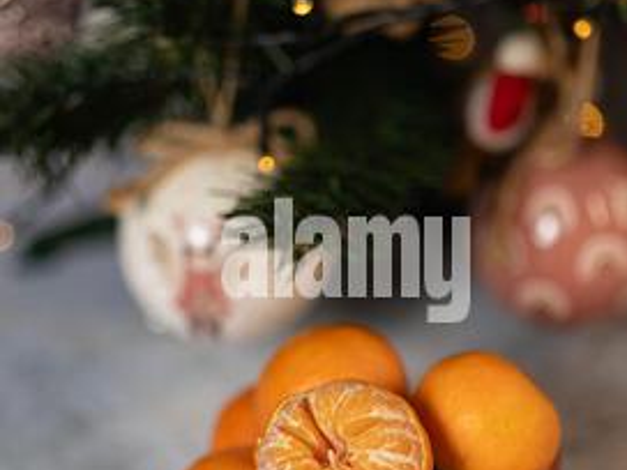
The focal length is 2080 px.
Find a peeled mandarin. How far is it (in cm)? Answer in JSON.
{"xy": [344, 466], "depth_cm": 66.8}
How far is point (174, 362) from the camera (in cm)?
92.4
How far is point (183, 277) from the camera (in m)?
0.880
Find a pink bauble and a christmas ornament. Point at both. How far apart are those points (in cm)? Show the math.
Pink bauble: pixel (575, 236), depth ≈ 89.4 cm
Christmas ornament: pixel (197, 236), depth ≈ 86.7 cm
Offset in the image plane ≈ 16.0 cm
Depth offset = 89.4 − 86.7 = 2.7 cm
Distance = √(offset in the image plane² + depth offset²) = √(16.0² + 2.7²) = 16.2 cm
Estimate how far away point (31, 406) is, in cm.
88.6
